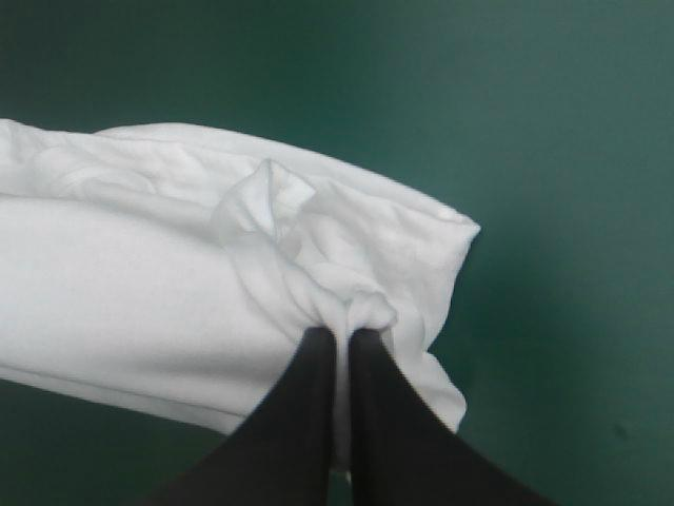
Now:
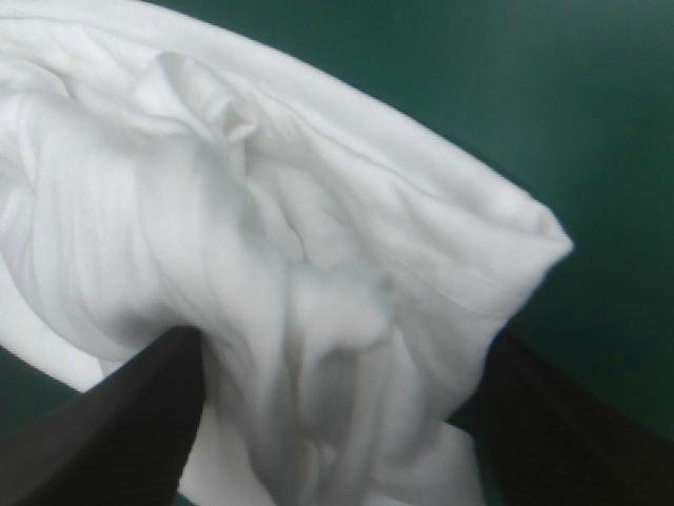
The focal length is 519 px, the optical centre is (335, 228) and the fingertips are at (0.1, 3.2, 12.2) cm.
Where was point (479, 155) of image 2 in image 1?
[430, 193]
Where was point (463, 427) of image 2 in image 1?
[436, 354]
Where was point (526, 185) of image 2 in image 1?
[453, 205]
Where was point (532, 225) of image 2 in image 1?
[460, 220]
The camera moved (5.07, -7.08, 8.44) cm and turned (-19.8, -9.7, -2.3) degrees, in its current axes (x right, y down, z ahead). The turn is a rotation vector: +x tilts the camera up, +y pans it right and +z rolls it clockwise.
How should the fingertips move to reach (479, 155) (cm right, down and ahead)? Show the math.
Same point in image 1: (430, 193)
Lens distortion: small
Without the rotation = (430, 193) rotated by (19.8, 9.7, 2.3) degrees = (544, 0)
Parallax in y = 0 - 155 = -155 px
Pixels from centre = 0 - 228 = -228 px
Depth = (focal length * move down - pixels from centre * move ahead) / parallax = (519 * (-7.08) - (-228) * 8.44) / (-155) = (-3674.52 - (-1924.32)) / (-155) = -1750.2 / (-155) = 11.3 cm
Right of the camera = (x - centre x) * depth / focal length = (479 - 335) * 11.3 / 519 = 3.1 cm
Down from the camera = (y - centre y) * depth / focal length = (155 - 228) * 11.3 / 519 = -1.6 cm
From the fingertips = (right, down, depth) - fingertips = (3.1, -1.6, 11.3) - (0.1, 3.2, 12.2) = (3.0, -4.8, -0.9) cm
Between the fingers? no
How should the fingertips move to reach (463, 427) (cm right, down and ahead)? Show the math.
Same point in image 1: (436, 354)
Lens distortion: small
Without the rotation = (436, 354) rotated by (19.8, 9.7, 2.3) degrees = (527, 179)
Parallax in y = 179 - 427 = -248 px
Pixels from centre = 179 - 228 = -49 px
Depth = (focal length * move down - pixels from centre * move ahead) / parallax = (519 * (-7.08) - (-49) * 8.44) / (-248) = (-3674.52 - (-413.56)) / (-248) = -3260.96 / (-248) = 13.1 cm
Right of the camera = (x - centre x) * depth / focal length = (463 - 335) * 13.1 / 519 = 3.2 cm
Down from the camera = (y - centre y) * depth / focal length = (427 - 228) * 13.1 / 519 = 5.0 cm
From the fingertips = (right, down, depth) - fingertips = (3.2, 5.0, 13.1) - (0.1, 3.2, 12.2) = (3.1, 1.8, 0.9) cm
Between the fingers? no
